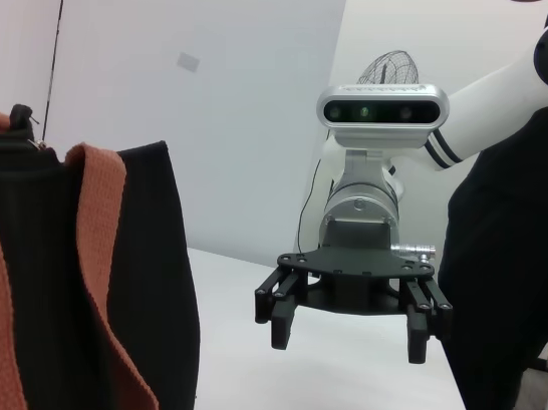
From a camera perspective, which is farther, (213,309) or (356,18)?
(356,18)

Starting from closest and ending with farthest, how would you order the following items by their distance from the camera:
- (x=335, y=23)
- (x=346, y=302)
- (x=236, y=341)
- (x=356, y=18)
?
(x=346, y=302) < (x=236, y=341) < (x=335, y=23) < (x=356, y=18)

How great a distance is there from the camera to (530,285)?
34.55 inches

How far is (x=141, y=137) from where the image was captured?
926 millimetres

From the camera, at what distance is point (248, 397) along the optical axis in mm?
499

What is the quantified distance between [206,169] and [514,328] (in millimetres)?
504

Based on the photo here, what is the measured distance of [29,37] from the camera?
2.792ft

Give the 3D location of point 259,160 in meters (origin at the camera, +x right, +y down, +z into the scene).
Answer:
(-0.022, -0.066, 0.909)

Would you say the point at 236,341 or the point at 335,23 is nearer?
the point at 236,341

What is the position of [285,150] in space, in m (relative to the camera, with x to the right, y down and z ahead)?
(0.017, -0.080, 0.900)

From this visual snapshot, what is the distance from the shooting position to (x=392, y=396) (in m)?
0.56

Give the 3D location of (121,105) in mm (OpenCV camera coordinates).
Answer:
(-231, -151, 921)

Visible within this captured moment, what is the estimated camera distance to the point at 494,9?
2.04 metres

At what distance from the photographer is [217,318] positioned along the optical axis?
0.66 m

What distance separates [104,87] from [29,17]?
14.1cm

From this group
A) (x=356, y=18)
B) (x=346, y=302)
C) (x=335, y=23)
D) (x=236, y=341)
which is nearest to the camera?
(x=346, y=302)

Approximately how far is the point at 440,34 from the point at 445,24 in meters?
0.04

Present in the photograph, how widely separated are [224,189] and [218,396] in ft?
1.54

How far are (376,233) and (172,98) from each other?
0.55 m

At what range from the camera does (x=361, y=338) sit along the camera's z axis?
68.3 centimetres

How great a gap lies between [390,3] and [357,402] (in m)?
1.78

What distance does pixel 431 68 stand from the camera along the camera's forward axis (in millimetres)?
2102
